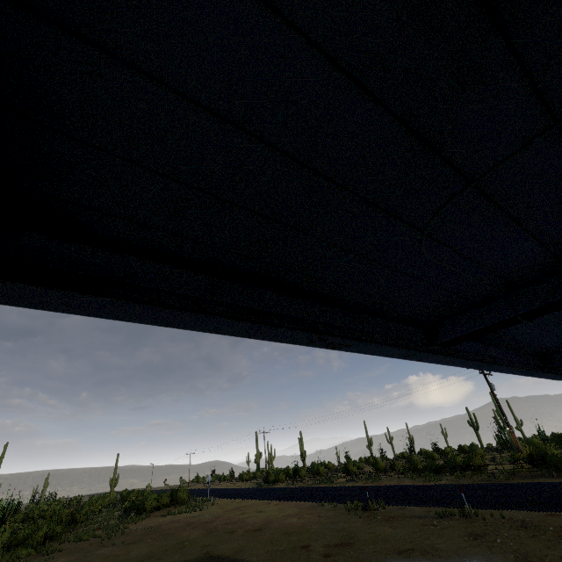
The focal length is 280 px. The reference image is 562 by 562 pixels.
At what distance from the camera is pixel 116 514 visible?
117 ft

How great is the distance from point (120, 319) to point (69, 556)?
2598 cm

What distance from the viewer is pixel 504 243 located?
5.90 feet

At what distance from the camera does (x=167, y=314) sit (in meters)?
1.51

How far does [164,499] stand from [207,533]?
58.7ft

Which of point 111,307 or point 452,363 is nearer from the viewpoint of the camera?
point 111,307

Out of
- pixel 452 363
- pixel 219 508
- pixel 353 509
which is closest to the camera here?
pixel 452 363

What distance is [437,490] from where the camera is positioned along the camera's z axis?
19953 millimetres

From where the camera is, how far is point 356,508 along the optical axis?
17.3 meters

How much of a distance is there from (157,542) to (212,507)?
1217 cm

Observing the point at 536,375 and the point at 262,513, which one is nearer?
the point at 536,375

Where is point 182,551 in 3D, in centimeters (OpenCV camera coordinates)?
(-508, 1387, 1444)

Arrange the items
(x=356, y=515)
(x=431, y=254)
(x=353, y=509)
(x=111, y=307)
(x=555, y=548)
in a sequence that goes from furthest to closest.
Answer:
1. (x=353, y=509)
2. (x=356, y=515)
3. (x=555, y=548)
4. (x=431, y=254)
5. (x=111, y=307)

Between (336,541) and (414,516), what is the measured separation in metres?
4.55

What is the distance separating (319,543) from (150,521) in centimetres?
2204

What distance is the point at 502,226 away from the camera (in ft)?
5.38

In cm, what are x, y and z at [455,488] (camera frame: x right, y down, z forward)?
(1219, 1453, 1966)

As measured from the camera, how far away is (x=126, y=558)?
573 inches

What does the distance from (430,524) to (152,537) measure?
17658mm

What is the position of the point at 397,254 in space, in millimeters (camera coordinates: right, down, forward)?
(735, -169, 1775)

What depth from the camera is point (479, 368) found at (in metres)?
3.65

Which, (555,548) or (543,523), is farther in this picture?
(543,523)

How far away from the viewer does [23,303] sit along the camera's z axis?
127cm
